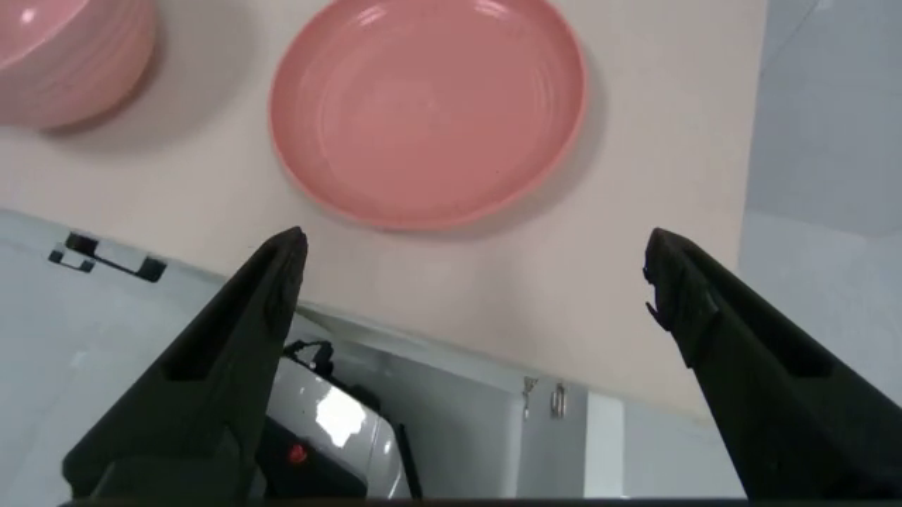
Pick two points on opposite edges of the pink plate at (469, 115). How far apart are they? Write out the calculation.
Actual span ≈ 16.5 cm
Edges: (271, 115), (582, 115)
Span in the image = 582 - 271 = 311 px
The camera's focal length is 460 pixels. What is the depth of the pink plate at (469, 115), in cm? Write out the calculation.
Depth = focal length * actual span / span in the image = 460 * 16.5 / 311 = 24.4 cm
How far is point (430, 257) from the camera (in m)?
0.227
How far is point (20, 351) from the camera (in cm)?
115.0
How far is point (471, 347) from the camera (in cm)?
20.9
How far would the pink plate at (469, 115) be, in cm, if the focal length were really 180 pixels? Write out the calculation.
Depth = focal length * actual span / span in the image = 180 * 16.5 / 311 = 9.5 cm
